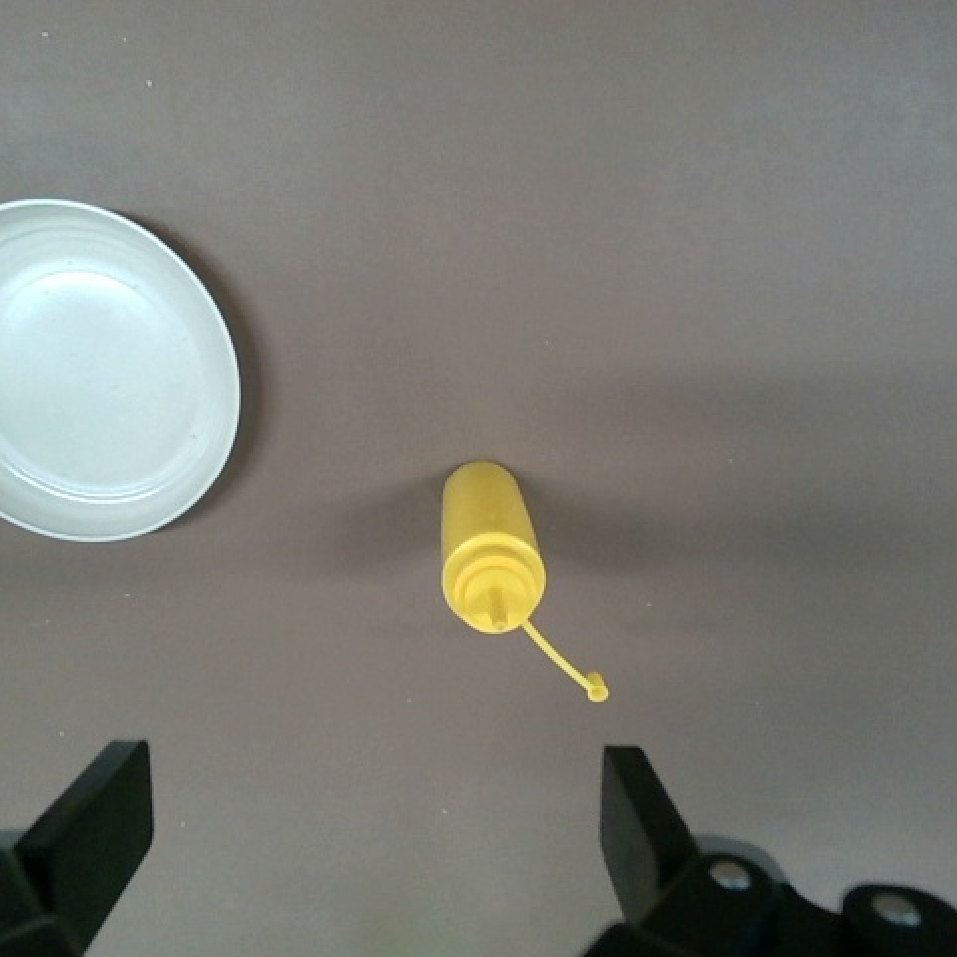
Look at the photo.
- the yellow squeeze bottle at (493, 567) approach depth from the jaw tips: 177mm.
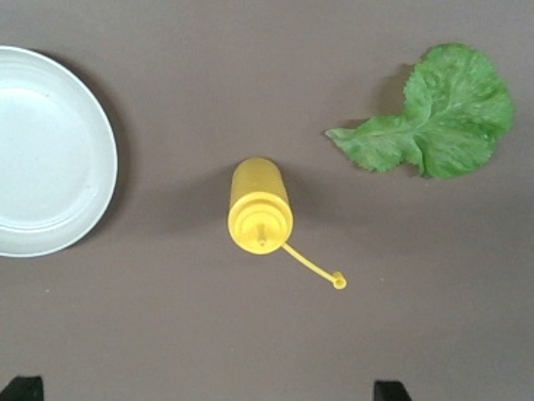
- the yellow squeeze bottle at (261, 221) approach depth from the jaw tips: 237mm.
